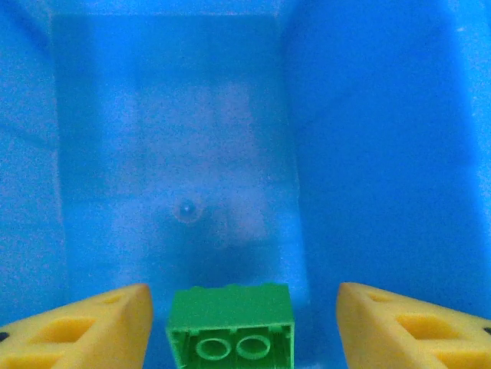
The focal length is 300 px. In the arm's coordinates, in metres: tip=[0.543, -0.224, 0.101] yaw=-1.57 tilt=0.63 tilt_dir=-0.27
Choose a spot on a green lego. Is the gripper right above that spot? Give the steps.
Green lego: at (232, 327)
Going straight down, the gripper lands at: (241, 297)
Offset right in the picture ≈ -0.004 m
Offset up in the picture ≈ -0.007 m
Picture right, in the arm's axes = (cos(yaw), sin(yaw)) = (cos(-1.57), sin(-1.57)) = (0.001, -1.000)
Picture up, in the arm's axes = (-sin(yaw), cos(yaw)) = (1.000, 0.001)
Move = offset right * picture right + offset up * picture up = -0.004 * (0.001, -1.000) + (-0.007) * (1.000, 0.001) = (-0.007, 0.004) m
New position = tip + move = (0.543, -0.224) + (-0.007, 0.004) = (0.536, -0.220) m
Length of the move = sqrt((-0.007)^2 + 0.004^2) = 0.008 m
Lined up (within 0.02 m)? 0.008 < 0.02, so yes
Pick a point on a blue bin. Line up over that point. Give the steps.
Blue bin: at (210, 142)
Going straight down, the gripper lands at: (241, 297)
Offset right in the picture ≈ -0.005 m
Offset up in the picture ≈ 0.069 m
Picture right, in the arm's axes = (cos(yaw), sin(yaw)) = (cos(-1.57), sin(-1.57)) = (0.001, -1.000)
Picture up, in the arm's axes = (-sin(yaw), cos(yaw)) = (1.000, 0.001)
Move = offset right * picture right + offset up * picture up = -0.005 * (0.001, -1.000) + 0.069 * (1.000, 0.001) = (0.069, 0.005) m
New position = tip + move = (0.543, -0.224) + (0.069, 0.005) = (0.612, -0.219) m
Length of the move = sqrt(0.069^2 + 0.005^2) = 0.069 m
Lined up to begin with (within 0.02 m)? 0.069 >= 0.02, so no
